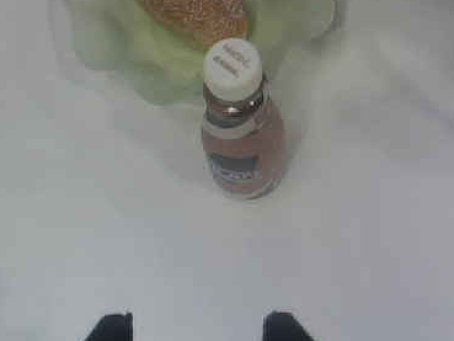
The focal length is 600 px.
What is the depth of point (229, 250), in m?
0.46
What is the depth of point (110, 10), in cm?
52.1
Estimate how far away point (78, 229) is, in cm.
48.9
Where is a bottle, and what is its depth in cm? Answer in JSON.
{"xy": [241, 122], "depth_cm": 36.1}
